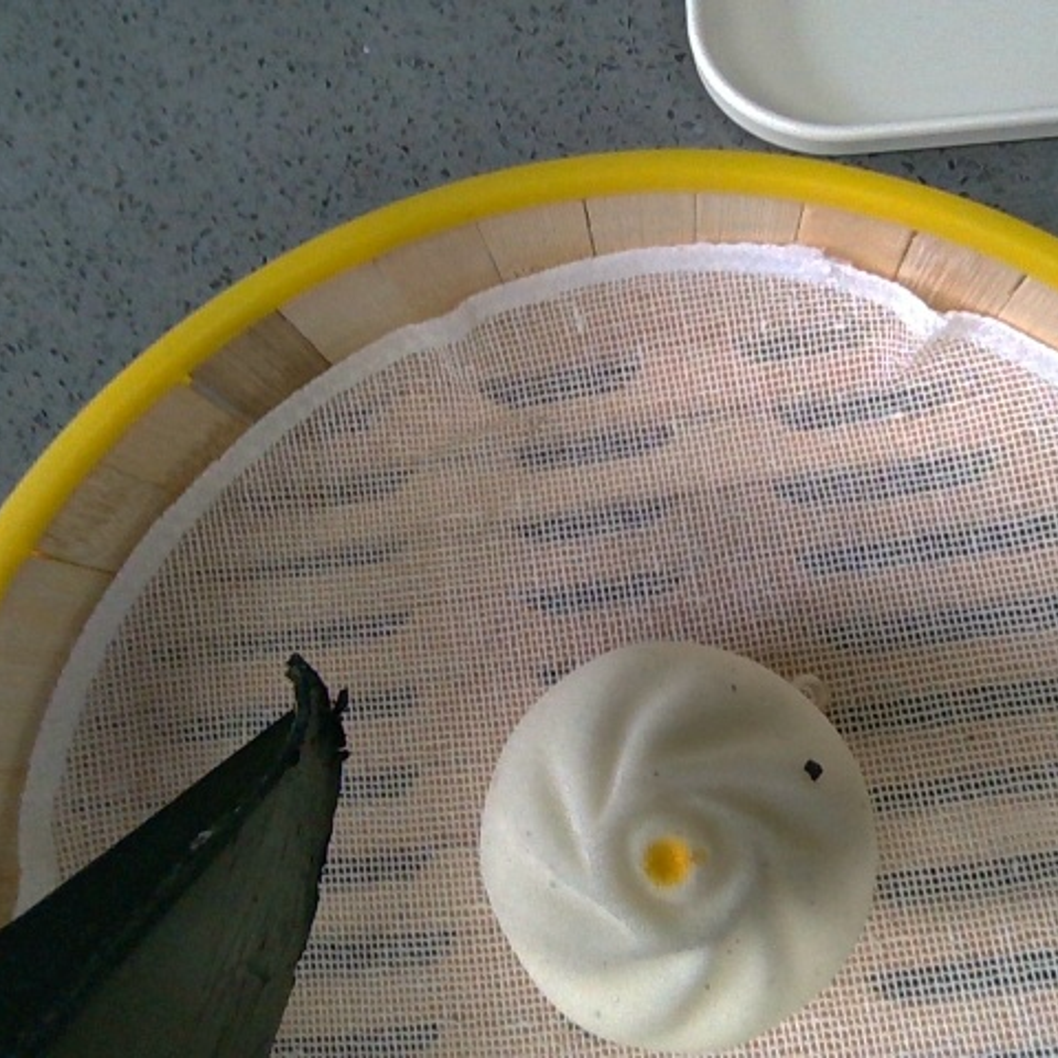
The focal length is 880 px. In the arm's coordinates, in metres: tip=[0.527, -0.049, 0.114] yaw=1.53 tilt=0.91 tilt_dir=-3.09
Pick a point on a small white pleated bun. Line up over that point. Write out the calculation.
Small white pleated bun: at (671, 873)
Where the gripper would land: (693, 748)
Error right in the image: about -0.003 m
Error up in the image: about -0.016 m
Image right, in the arm's axes = (cos(yaw), sin(yaw)) = (cos(1.53), sin(1.53)) = (0.041, 0.999)
Image up, in the arm's axes = (-sin(yaw), cos(yaw)) = (-0.999, 0.041)
Move = error right * image right + error up * image up = -0.003 * (0.041, 0.999) + (-0.016) * (-0.999, 0.041) = (0.016, -0.004) m
Goal = tip + move = (0.527, -0.049) + (0.016, -0.004) = (0.543, -0.053) m
Length of the move = sqrt(0.016^2 + (-0.004)^2) = 0.016 m
Lined up before the move (within 0.02 m)? 0.016 < 0.02, so yes
